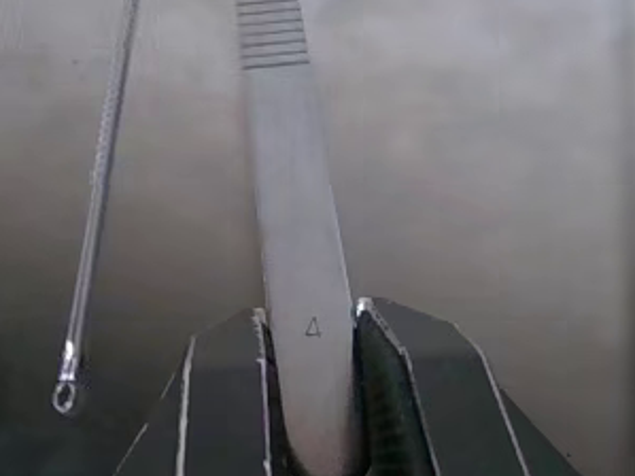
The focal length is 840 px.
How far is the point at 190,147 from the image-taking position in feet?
0.455

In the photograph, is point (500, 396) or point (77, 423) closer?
point (500, 396)

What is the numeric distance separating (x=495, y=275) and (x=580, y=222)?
0.017 m

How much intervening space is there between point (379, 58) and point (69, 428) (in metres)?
0.082

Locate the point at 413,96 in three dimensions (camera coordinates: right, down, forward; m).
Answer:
(0.016, -0.024, 0.145)

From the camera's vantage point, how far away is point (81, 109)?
0.143 metres

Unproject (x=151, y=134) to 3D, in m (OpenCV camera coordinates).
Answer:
(-0.028, -0.017, 0.140)

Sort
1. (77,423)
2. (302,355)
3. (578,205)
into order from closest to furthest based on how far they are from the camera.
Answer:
(302,355)
(77,423)
(578,205)

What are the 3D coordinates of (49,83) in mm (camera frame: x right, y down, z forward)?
(-48, -28, 146)

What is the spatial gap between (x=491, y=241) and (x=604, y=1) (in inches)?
2.20

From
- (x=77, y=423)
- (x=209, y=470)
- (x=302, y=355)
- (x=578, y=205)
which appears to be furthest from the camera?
(x=578, y=205)

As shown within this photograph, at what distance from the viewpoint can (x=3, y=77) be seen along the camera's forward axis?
14.6 centimetres

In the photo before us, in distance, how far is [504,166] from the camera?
13.9cm

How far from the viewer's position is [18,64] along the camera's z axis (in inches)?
5.82

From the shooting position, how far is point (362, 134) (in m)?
0.141

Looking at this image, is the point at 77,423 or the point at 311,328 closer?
the point at 311,328

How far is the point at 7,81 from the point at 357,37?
2.49 inches

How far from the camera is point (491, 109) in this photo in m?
0.145

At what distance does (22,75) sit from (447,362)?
103 millimetres

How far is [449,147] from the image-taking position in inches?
5.53

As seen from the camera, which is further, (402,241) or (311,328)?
(402,241)

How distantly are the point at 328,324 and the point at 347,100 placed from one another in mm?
60

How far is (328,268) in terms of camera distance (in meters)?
0.099
